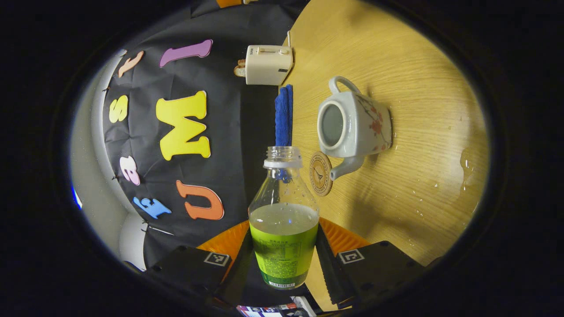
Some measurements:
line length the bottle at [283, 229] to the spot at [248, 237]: 3.8 cm
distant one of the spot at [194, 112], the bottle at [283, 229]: the spot at [194, 112]
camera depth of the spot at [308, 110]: 27.2 cm
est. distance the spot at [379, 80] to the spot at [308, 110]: 19.0 cm
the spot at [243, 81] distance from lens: 47.4 cm
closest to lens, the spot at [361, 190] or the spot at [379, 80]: the spot at [379, 80]
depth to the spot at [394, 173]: 9.5 cm
